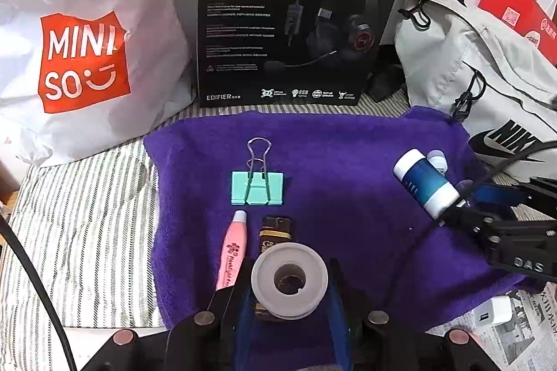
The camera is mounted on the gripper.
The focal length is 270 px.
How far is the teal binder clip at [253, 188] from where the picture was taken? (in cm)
The teal binder clip at [253, 188] sits about 21.6 centimetres away.
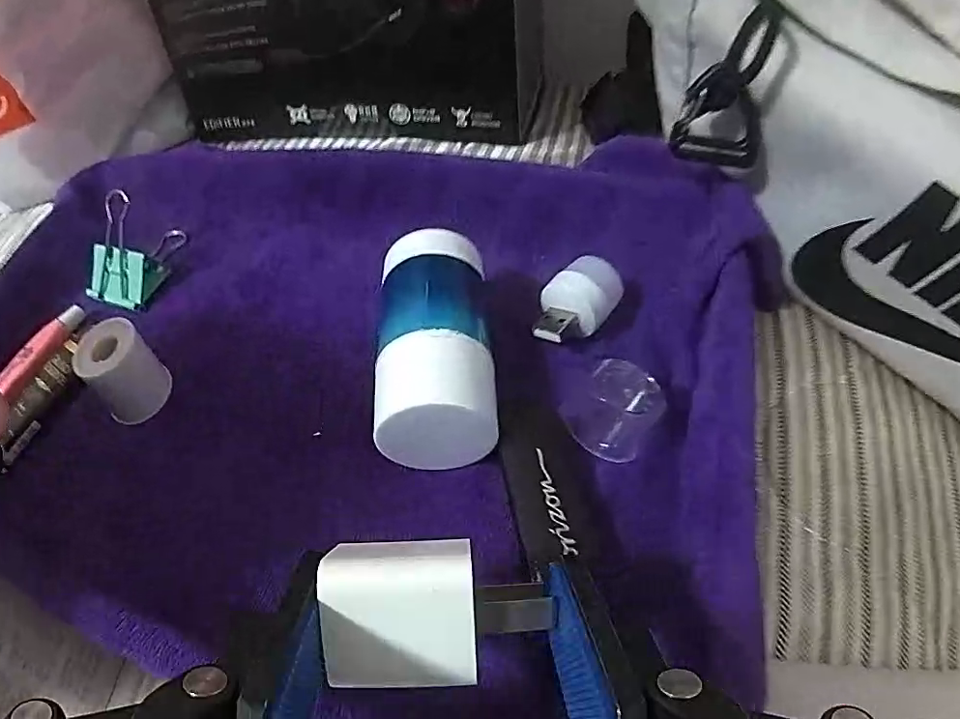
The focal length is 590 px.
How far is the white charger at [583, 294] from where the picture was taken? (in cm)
The white charger at [583, 294] sits about 19.3 centimetres away.
